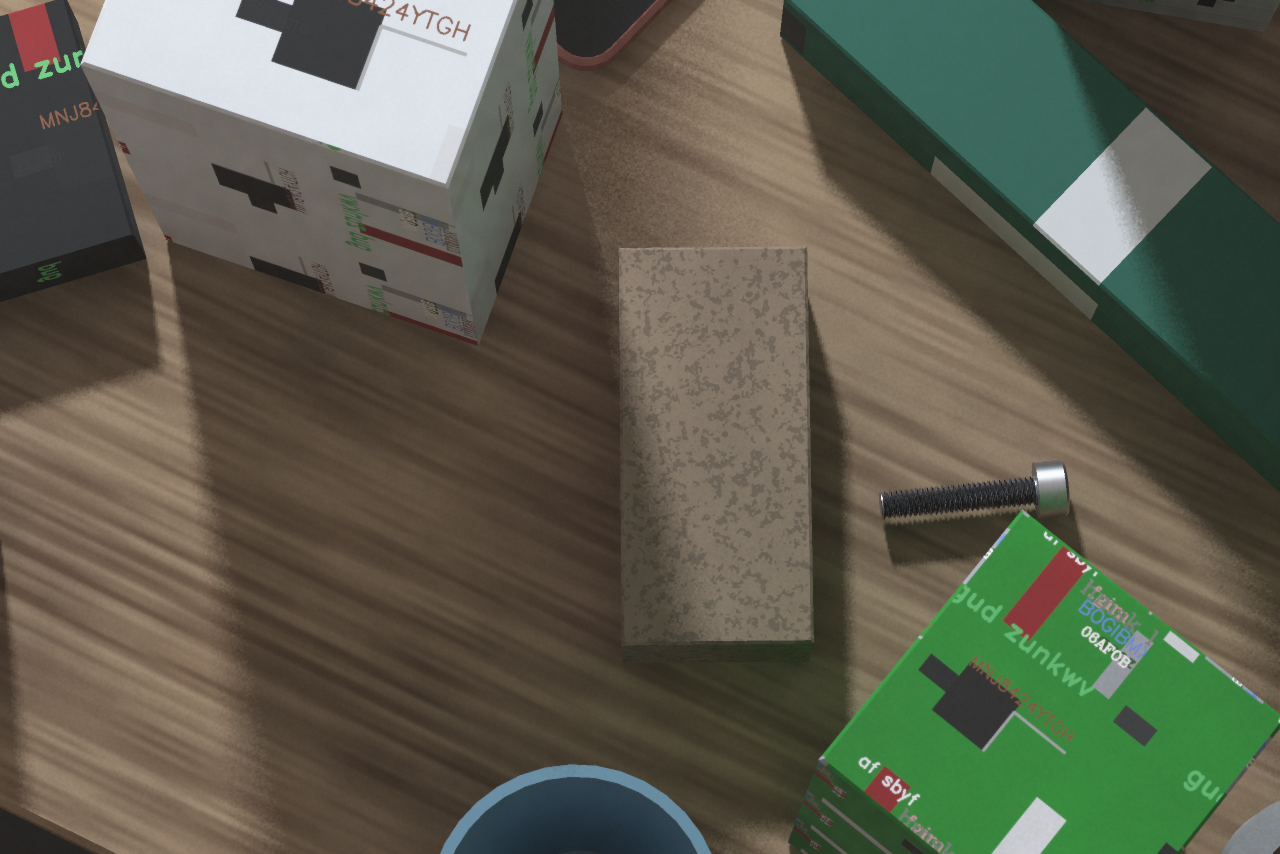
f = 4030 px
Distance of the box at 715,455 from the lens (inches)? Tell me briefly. 40.9 inches or so.
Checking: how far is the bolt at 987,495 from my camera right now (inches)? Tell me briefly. It's 41.8 inches away.
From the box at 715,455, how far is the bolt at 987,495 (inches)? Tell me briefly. The distance is about 3.0 inches.
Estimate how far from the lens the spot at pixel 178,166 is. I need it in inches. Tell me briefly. Close to 39.0 inches.
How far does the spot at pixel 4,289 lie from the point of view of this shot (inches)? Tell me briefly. The spot at pixel 4,289 sits about 42.1 inches away.
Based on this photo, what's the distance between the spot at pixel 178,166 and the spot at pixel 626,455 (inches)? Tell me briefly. 5.5 inches
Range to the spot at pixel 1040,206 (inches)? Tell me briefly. About 41.3 inches from the camera.
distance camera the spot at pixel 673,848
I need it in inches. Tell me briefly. Depth: 39.1 inches.
